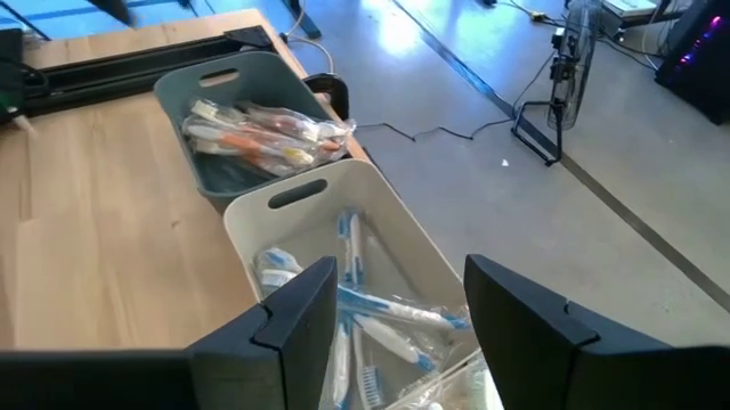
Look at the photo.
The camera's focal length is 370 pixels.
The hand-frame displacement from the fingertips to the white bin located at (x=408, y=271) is 2 centimeters right, 12 centimeters down and 20 centimeters forward.
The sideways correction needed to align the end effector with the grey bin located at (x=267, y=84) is 14 centimeters left.
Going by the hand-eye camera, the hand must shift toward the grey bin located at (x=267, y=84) up.
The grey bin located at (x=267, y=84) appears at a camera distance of 45 centimeters.
